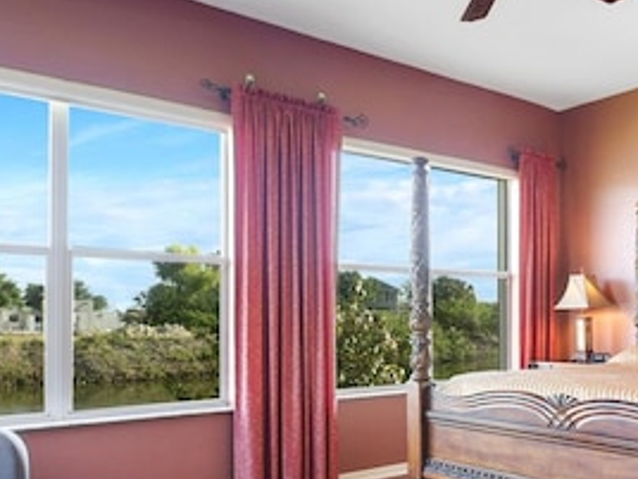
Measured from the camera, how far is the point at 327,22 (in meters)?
4.52

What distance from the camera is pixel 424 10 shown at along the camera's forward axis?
13.9 ft

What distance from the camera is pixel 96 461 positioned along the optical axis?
392 centimetres

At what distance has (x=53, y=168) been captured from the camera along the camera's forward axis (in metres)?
4.10

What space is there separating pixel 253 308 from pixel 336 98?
4.98 ft

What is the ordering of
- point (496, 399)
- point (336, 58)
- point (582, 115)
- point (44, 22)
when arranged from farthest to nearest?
point (582, 115) > point (336, 58) > point (44, 22) > point (496, 399)

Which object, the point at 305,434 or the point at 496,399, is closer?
the point at 496,399

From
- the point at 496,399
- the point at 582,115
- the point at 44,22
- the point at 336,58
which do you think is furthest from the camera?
the point at 582,115

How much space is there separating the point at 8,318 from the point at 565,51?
3.66m

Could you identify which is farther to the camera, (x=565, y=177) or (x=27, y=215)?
(x=565, y=177)

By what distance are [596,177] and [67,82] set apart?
385 centimetres

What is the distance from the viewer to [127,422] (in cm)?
402

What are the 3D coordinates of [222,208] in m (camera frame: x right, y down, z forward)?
(-0.54, -0.17, 4.53)

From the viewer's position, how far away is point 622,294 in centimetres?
525

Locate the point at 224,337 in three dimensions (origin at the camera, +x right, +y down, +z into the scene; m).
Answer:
(-0.53, 0.61, 4.45)

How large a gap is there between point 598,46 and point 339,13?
1696mm

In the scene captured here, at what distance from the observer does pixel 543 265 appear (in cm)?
563

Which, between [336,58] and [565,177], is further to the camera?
[565,177]

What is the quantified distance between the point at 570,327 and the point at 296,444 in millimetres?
2675

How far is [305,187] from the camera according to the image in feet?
14.9

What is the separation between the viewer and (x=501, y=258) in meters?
5.73

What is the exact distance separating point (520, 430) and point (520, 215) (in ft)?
9.17

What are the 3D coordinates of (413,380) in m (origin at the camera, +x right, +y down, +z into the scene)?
(0.52, 0.77, 3.80)
